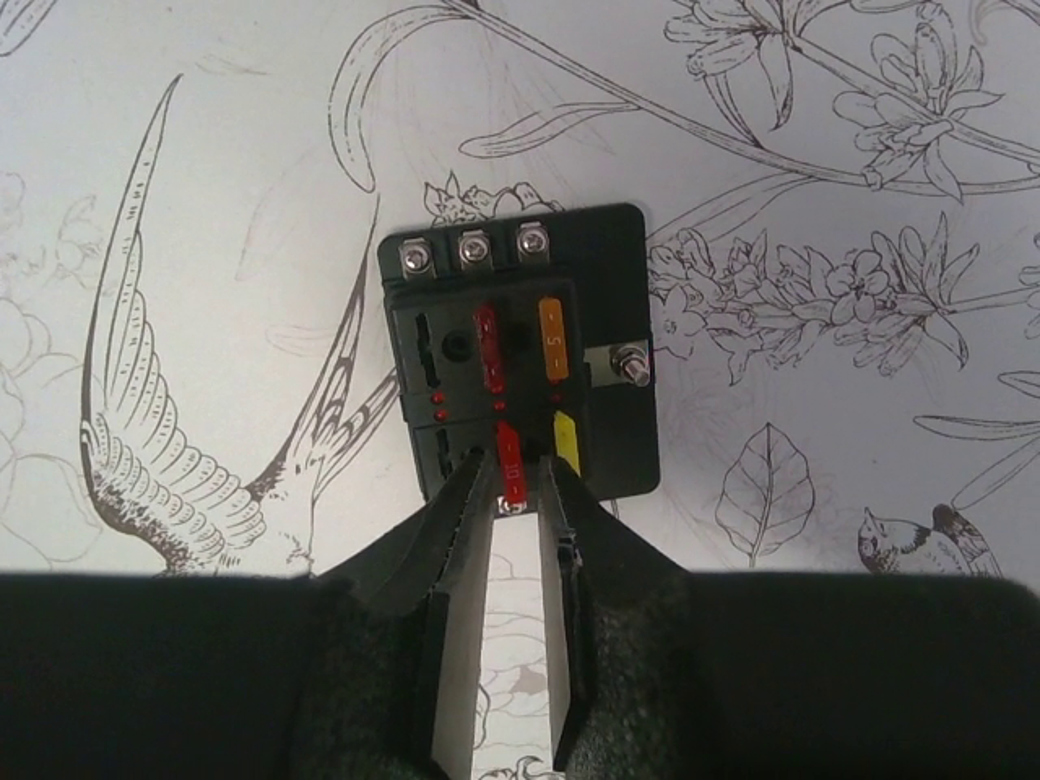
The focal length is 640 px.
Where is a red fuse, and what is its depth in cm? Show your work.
Position in the image: (511, 459)
Edges: (506, 423), (517, 505)
Size in the image = √((517 − 506)² + (505 − 423)²) = 83 px
Real size ≈ 2.3 cm
Depth = focal length × real size / size in the image = 640 × 2.3 / 83 = 17.7 cm
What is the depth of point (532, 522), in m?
0.198
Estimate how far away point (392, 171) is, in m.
0.163
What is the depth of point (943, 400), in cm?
20.1
